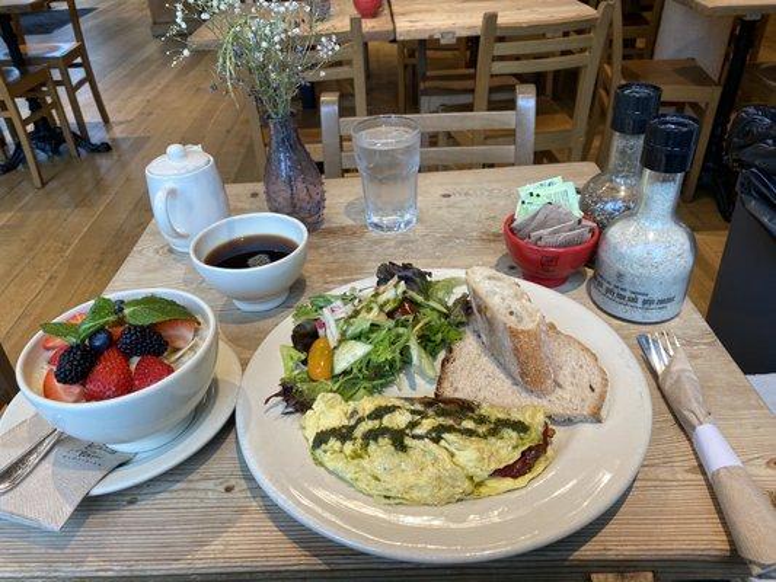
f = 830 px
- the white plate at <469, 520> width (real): 25.3 centimetres
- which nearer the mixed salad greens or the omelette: the omelette
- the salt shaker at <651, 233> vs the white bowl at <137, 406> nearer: the white bowl
